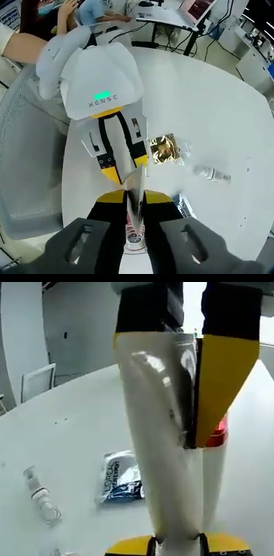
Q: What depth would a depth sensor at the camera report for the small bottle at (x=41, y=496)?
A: 22.2cm
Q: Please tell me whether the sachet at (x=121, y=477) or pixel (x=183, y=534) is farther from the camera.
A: the sachet at (x=121, y=477)
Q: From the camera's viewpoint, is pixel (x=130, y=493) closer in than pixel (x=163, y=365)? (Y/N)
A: N
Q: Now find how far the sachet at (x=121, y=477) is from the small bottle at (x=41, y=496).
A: 12.2cm
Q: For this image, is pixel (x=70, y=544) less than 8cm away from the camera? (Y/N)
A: N
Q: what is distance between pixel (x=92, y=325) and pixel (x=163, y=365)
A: 316.8cm
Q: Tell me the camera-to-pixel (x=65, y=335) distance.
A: 302.3cm
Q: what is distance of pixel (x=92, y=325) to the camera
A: 275.0cm
